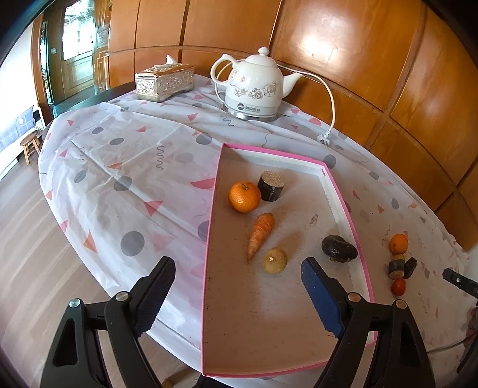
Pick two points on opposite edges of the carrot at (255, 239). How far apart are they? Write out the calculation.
Actual size ≈ 5.7 cm
Opposite edges: (246, 255), (270, 213)
Apparent size = √((270 - 246)² + (255 - 213)²) = 48 px
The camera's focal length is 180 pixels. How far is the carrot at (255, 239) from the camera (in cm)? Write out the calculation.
Depth = focal length · actual size / apparent size = 180 · 5.7 / 48 = 21.4 cm
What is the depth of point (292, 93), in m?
0.467
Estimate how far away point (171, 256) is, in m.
0.184
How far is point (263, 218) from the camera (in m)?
0.210
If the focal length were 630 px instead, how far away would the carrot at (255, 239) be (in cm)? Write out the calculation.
Depth = focal length · actual size / apparent size = 630 · 5.7 / 48 = 74.8 cm
